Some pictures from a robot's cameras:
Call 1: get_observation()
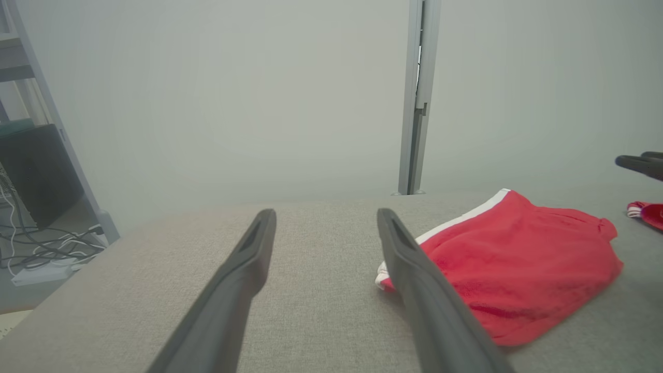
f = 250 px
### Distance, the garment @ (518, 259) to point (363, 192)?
57.3 cm

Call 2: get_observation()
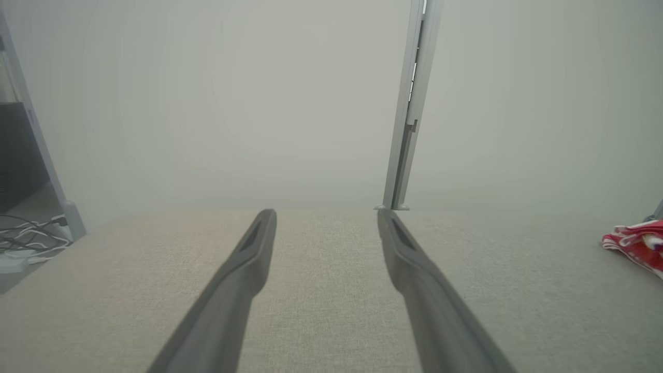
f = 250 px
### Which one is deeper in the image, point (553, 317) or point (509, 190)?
point (509, 190)

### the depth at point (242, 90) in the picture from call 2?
64.8 cm

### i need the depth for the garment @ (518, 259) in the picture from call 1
24.7 cm

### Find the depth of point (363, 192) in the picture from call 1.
80.9 cm

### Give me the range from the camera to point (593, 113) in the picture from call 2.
70.1 cm

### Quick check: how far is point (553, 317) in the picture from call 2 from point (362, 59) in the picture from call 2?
62.7 cm

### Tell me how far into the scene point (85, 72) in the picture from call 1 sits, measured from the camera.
63.6 cm

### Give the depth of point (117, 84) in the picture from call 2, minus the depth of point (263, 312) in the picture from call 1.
37.0 cm

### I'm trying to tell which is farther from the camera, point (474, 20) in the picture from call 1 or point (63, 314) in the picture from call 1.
point (474, 20) in the picture from call 1

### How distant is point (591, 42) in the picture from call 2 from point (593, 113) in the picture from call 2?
19.7 cm

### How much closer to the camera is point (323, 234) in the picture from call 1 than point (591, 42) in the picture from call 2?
25.7 cm

